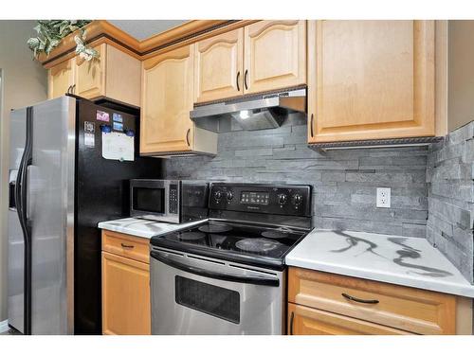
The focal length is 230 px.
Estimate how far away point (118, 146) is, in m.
1.66
